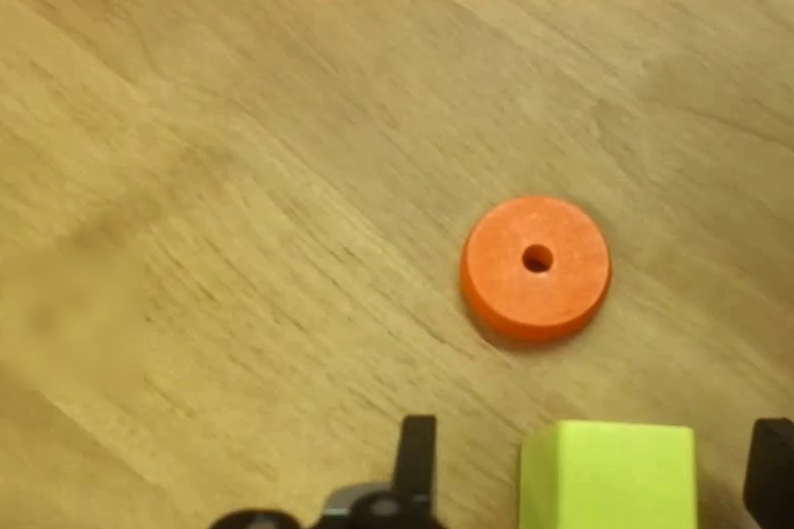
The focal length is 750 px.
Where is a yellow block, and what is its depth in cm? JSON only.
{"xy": [617, 510], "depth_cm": 15.0}
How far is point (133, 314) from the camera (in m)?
0.188
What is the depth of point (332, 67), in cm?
20.8
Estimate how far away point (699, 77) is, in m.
0.210
